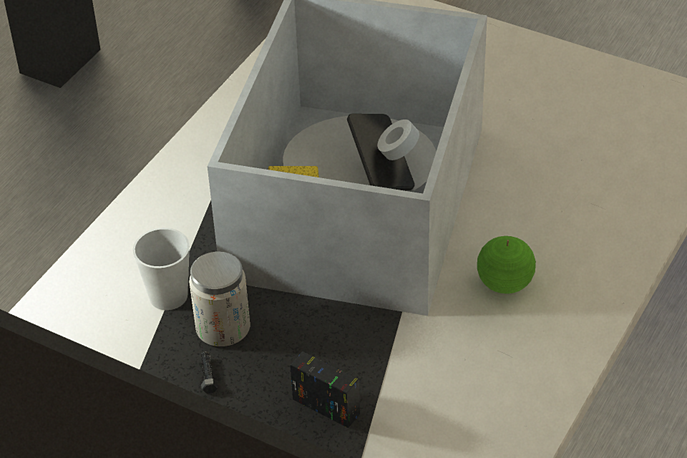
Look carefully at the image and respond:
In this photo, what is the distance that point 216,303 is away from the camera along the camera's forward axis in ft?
6.928

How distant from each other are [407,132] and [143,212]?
16.43 inches

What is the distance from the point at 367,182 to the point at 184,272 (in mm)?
311

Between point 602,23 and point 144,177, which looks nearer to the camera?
point 144,177

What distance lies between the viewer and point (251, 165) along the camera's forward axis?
2291 mm

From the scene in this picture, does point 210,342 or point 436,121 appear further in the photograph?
point 436,121

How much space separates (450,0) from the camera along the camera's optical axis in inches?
160.92

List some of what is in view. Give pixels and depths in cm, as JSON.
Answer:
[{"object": "box", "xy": [325, 389], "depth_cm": 204.8}]

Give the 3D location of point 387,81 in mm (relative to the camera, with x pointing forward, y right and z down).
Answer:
(2449, 67, -225)

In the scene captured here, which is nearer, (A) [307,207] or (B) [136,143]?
(A) [307,207]

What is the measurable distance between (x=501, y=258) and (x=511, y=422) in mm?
239

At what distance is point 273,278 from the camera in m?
2.235

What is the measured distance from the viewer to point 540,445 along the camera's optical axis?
2.048m

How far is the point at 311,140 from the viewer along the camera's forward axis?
2.396 metres

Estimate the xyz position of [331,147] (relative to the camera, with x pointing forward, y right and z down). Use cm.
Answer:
(239.3, -1.8, -12.2)

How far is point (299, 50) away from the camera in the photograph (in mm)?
2449

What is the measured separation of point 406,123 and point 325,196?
24.2 centimetres

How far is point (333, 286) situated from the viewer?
87.25 inches
